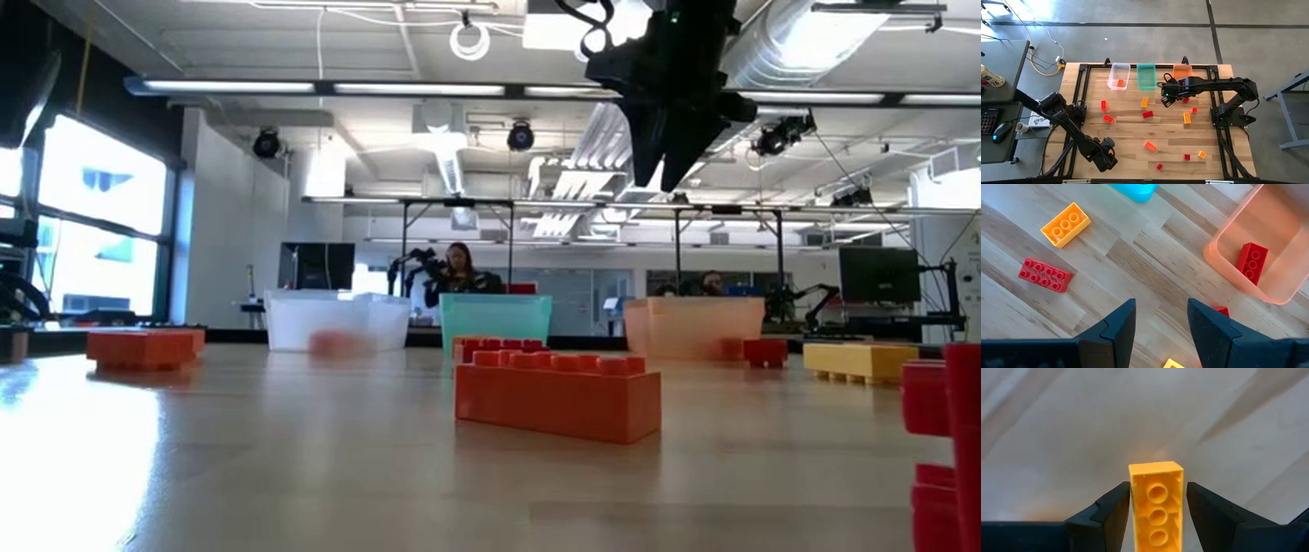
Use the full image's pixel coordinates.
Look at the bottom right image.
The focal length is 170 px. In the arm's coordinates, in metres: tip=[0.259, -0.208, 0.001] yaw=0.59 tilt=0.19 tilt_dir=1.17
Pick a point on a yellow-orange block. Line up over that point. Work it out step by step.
Yellow-orange block: at (1156, 507)
Spot straight below the gripper: (1161, 490)
Gap right in the picture ≈ -0.006 m
Gap up in the picture ≈ -0.007 m
Picture right, in the arm's axes = (cos(yaw), sin(yaw)) = (cos(0.59), sin(0.59)) = (0.831, 0.556)
Picture up, in the arm's axes = (-sin(yaw), cos(yaw)) = (-0.556, 0.831)
Move = gap right · picture right + gap up · picture up = -0.006 · (0.831, 0.556) + (-0.007) · (-0.556, 0.831) = (-0.001, -0.009) m
Goal = tip + move = (0.259, -0.208) + (-0.001, -0.009) = (0.258, -0.217) m
Distance to move = √((-0.001)² + (-0.009)²) = 0.009 m
Already lined up (within 0.02 m)? 0.009 < 0.02, so yes
